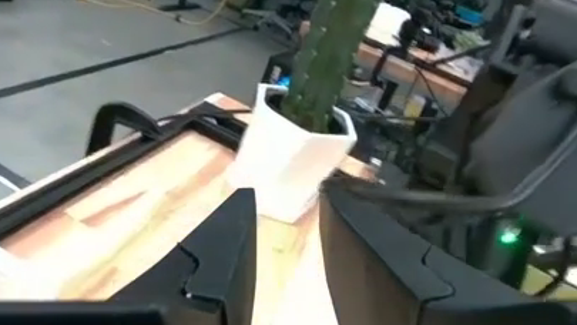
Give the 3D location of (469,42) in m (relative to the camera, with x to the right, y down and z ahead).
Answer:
(0.777, -0.522, 2.021)

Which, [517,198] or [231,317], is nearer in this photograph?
[231,317]

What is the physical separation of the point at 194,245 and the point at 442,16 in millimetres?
2107

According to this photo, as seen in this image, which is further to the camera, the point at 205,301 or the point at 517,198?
the point at 517,198

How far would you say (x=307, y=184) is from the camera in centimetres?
59.5

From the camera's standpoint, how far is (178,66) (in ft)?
11.093

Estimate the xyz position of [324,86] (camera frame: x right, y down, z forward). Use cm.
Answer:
(4.2, -9.3, 56.4)

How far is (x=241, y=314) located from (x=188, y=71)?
3447 mm

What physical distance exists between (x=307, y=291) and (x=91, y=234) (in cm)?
23.7

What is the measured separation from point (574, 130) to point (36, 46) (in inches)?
126.87

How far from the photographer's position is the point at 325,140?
551 millimetres

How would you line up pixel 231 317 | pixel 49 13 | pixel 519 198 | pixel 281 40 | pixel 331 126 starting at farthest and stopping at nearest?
pixel 281 40 → pixel 49 13 → pixel 331 126 → pixel 519 198 → pixel 231 317

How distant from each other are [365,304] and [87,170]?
515 mm

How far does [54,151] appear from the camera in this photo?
1973 millimetres

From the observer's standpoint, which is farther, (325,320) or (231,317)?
(325,320)

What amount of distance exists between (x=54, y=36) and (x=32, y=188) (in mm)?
3045

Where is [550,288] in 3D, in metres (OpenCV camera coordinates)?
(0.322, 0.155, 0.605)

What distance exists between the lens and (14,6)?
3.260 m

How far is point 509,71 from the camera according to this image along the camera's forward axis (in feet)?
0.864

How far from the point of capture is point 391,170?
32.49 inches

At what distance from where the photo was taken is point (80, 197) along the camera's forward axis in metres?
0.506

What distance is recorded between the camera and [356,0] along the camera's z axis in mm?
511

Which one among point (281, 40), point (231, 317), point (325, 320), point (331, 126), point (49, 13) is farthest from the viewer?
point (281, 40)
